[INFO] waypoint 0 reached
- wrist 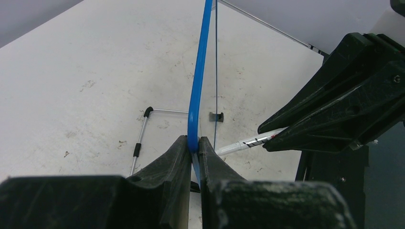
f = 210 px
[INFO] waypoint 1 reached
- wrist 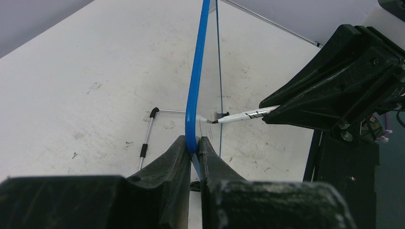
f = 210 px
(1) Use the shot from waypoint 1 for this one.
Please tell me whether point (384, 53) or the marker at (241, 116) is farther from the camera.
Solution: The marker at (241, 116) is the more distant one.
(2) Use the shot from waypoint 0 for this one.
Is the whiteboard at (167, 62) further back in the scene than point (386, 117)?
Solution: yes
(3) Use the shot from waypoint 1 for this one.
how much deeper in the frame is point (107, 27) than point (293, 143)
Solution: I'd say 77 mm.
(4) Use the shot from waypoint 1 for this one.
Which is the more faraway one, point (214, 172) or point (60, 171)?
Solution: Point (60, 171) is deeper.
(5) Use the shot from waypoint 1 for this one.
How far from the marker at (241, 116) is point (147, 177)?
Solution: I'd say 176 mm.
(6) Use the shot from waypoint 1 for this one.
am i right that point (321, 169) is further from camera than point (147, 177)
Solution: yes
